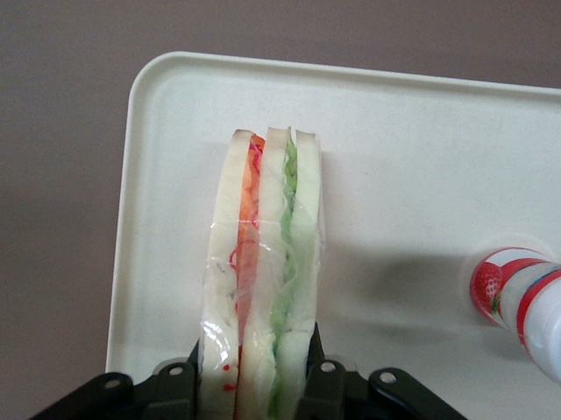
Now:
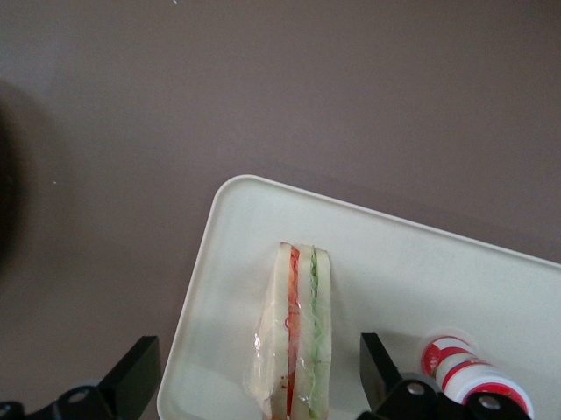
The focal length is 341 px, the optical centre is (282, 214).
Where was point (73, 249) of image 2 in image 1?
out of view
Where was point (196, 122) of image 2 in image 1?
out of view
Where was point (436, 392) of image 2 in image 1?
on the gripper
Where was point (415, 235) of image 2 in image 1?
[436, 102]
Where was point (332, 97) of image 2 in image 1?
out of view
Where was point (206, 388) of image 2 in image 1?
hidden
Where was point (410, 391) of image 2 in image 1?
on the gripper
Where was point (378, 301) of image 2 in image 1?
[393, 211]
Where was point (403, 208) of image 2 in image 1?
[413, 64]
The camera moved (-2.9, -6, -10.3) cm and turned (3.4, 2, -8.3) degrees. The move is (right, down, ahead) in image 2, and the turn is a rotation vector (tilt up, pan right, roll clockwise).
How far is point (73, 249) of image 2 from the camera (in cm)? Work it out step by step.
Same point in image 1: out of view, so can't triangulate
Depth ~ 33.9 cm
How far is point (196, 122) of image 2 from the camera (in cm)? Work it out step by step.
Same point in image 1: out of view, so can't triangulate
Depth ~ 32.5 cm
